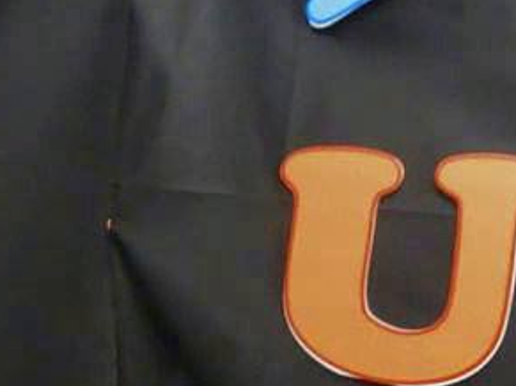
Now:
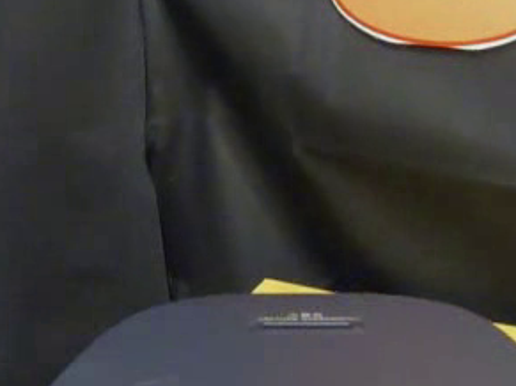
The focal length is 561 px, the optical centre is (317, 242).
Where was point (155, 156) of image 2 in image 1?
out of view
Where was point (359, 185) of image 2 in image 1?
out of view
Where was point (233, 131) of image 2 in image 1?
out of view
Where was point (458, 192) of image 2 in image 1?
out of view
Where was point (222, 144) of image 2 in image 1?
out of view
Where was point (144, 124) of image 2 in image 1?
out of view
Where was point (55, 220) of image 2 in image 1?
out of view
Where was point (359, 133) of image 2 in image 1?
out of view
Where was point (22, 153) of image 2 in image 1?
out of view
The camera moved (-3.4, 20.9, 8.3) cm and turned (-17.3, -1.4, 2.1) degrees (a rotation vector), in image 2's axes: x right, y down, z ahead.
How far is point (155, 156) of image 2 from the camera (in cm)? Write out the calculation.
Match in image 1: out of view, so can't triangulate
Depth ~ 75.9 cm
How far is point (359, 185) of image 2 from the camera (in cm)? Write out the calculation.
Match in image 1: out of view, so can't triangulate
Depth ~ 62.4 cm
